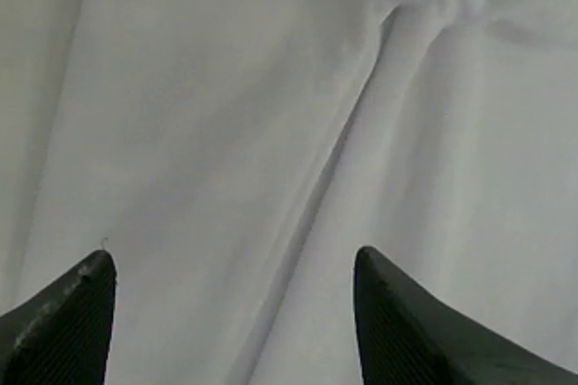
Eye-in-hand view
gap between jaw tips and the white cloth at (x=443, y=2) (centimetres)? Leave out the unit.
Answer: 12
